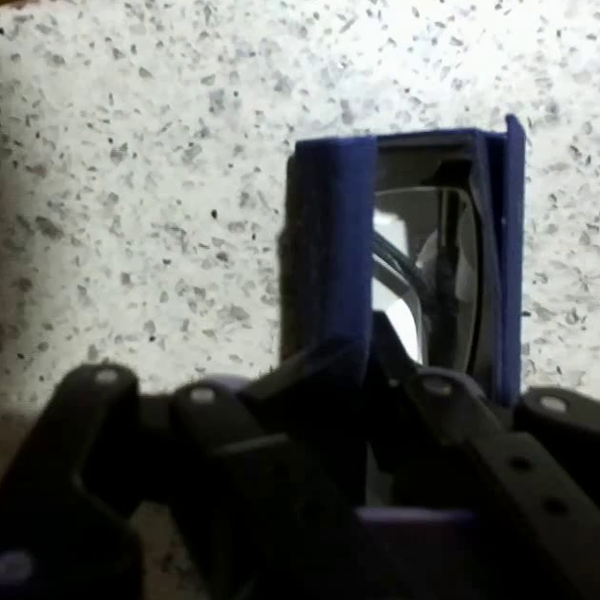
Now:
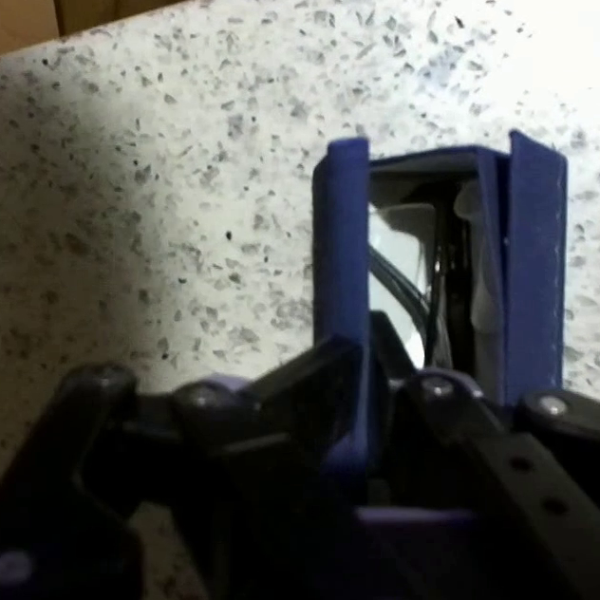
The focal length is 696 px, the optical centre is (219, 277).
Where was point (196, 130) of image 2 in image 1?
[175, 106]
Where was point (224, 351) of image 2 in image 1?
[214, 330]
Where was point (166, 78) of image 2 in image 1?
[140, 50]
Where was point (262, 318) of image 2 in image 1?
[252, 295]
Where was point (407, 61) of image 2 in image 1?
[390, 35]
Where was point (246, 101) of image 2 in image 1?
[227, 75]
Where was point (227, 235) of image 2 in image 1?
[212, 214]
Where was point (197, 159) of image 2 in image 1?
[178, 137]
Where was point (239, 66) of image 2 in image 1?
[219, 39]
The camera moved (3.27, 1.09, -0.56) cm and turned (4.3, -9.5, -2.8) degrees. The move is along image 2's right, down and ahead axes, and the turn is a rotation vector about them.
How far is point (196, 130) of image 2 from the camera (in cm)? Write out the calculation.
Match in image 1: (175, 106)
Lens distortion: small
Corrected for the turn = (175, 106) rotated by (-4.3, 9.5, 2.8) degrees = (298, 161)
Shift in x = 298 − 196 = 102 px
Pixels from centre = 298 − 219 = 79 px
Depth = (focal length × move right − pixels from centre × move ahead) / shift = (696 × 3.27 − 79 × (-0.56)) / 102 = (2275.92 − (-44.24)) / 102 = 2320.16 / 102 = 22.7 cm
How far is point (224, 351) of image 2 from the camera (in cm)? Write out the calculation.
Match in image 1: (214, 330)
Lens distortion: small
Corrected for the turn = (214, 330) rotated by (-4.3, 9.5, 2.8) degrees = (327, 387)
Shift in x = 327 − 224 = 103 px
Pixels from centre = 327 − 219 = 108 px
Depth = (focal length × move right − pixels from centre × move ahead) / shift = (696 × 3.27 − 108 × (-0.56)) / 103 = (2275.92 − (-60.48)) / 103 = 2336.4 / 103 = 22.7 cm
